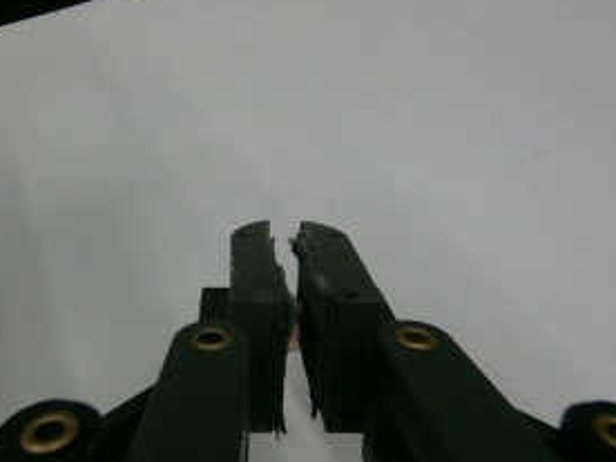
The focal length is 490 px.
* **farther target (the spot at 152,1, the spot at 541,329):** the spot at 152,1
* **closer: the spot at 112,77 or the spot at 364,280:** the spot at 364,280
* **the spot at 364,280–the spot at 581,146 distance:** 16 cm
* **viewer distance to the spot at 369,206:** 18 cm
